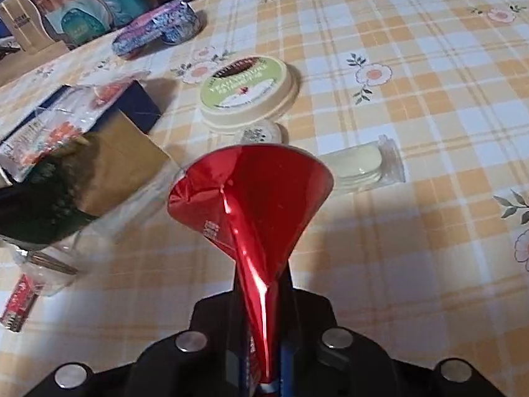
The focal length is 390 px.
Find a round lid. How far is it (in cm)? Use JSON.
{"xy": [252, 88], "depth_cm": 30.5}
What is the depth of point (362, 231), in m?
0.214
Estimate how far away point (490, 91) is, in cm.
25.1
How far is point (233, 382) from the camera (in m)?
0.070
